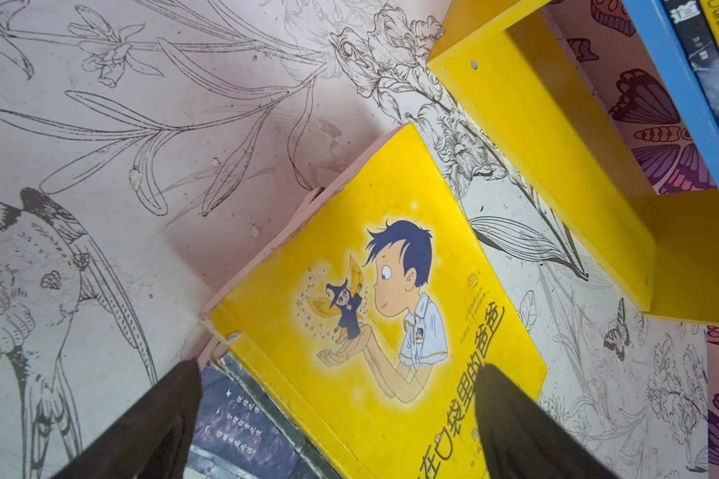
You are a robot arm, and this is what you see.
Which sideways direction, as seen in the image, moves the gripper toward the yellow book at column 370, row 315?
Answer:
Right
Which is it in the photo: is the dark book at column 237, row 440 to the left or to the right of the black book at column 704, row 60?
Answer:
Left
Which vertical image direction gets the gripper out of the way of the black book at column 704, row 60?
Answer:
Down
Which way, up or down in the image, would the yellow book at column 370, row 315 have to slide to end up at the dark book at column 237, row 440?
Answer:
Down
